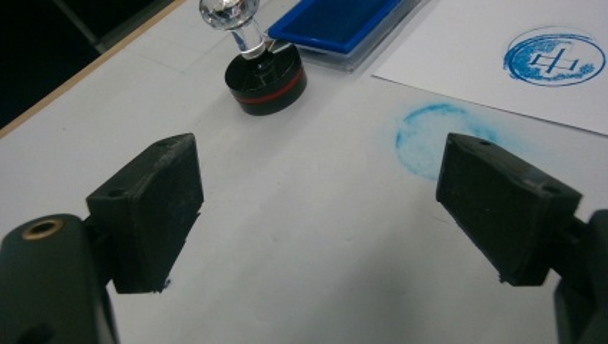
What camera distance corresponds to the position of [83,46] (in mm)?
1404

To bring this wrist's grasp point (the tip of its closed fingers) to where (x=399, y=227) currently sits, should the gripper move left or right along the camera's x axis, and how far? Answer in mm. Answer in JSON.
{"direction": "right", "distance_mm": 37}

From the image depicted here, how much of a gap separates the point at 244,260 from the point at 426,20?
0.199 meters

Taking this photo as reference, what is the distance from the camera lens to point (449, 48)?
0.632ft

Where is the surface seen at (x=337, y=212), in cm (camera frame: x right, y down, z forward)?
(1.6, 1.9, 15.0)

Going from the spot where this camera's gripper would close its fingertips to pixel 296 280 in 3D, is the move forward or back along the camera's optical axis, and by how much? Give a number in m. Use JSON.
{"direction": "forward", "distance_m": 0.029}

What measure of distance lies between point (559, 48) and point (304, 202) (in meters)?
0.160

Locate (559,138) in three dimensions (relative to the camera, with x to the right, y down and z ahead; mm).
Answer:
(113, -15, 137)

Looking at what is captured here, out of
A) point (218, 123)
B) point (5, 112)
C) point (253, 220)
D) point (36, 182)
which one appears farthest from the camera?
point (5, 112)

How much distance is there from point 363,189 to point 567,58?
127 millimetres

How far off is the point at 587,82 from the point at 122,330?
0.253 metres

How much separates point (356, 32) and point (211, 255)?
16.8cm

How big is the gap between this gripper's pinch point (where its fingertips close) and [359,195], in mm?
52

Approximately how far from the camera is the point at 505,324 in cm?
10.5

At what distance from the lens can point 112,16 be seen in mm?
1425

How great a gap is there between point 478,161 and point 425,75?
0.117m

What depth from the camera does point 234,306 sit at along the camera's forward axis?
13.9 centimetres

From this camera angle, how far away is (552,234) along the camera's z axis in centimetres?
6.9

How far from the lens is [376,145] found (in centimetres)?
16.7

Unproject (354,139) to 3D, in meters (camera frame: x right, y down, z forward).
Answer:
(0.028, -0.018, 0.174)

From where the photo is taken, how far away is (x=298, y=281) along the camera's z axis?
13.6 centimetres

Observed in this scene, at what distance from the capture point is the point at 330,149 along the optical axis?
0.175 meters

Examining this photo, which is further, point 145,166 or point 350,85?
point 350,85

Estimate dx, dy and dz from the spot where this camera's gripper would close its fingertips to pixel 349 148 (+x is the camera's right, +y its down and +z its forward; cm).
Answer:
(2.0, -0.9, 6.4)

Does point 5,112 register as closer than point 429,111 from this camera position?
No

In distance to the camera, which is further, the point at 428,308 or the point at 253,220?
the point at 253,220

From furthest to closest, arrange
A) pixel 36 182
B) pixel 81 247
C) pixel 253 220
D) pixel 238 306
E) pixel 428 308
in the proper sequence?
pixel 36 182, pixel 253 220, pixel 238 306, pixel 428 308, pixel 81 247
